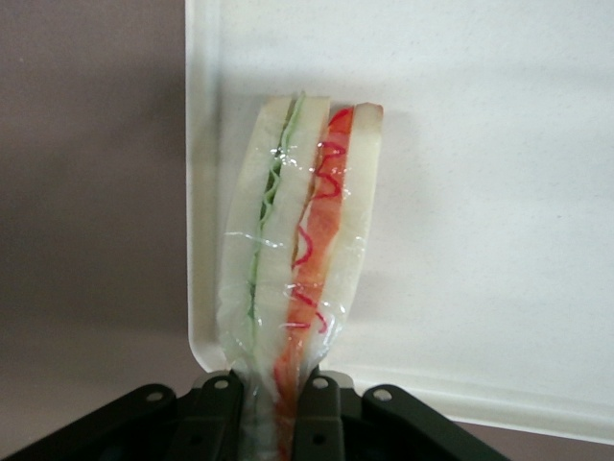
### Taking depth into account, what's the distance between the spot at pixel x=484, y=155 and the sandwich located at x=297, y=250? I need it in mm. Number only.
102

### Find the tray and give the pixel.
x=480, y=193

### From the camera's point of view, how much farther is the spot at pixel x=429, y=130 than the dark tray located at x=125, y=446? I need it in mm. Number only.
not visible

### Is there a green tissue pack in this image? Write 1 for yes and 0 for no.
0

